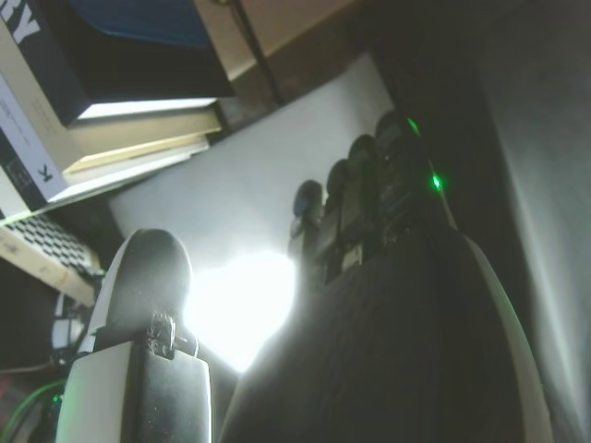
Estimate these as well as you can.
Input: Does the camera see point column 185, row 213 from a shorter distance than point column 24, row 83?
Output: no
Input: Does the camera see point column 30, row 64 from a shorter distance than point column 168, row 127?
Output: yes
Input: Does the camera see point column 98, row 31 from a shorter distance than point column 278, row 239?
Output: yes
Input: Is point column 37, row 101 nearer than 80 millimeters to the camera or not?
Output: no
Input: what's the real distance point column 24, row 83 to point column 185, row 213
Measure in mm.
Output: About 322 millimeters apart.
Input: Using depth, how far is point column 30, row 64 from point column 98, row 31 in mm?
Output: 43 millimeters or so.
